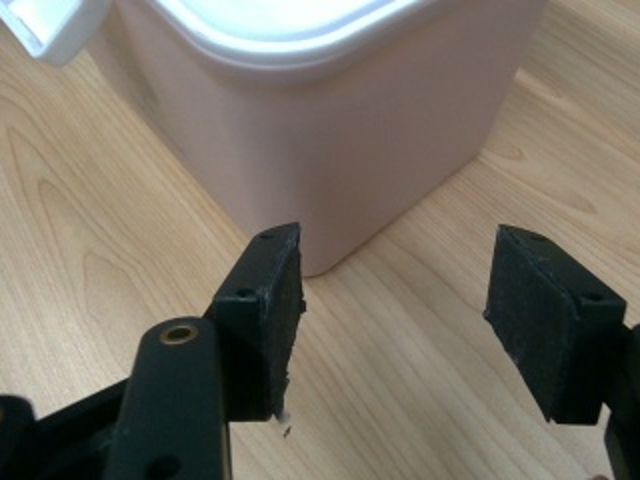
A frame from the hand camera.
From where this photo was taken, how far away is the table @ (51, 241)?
23.2 centimetres

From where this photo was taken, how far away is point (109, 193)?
24.7 centimetres

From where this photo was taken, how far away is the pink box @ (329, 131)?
13.8 centimetres

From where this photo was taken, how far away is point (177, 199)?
24.3 centimetres

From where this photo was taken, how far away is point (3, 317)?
21.2 centimetres

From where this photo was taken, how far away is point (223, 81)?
11.6 centimetres

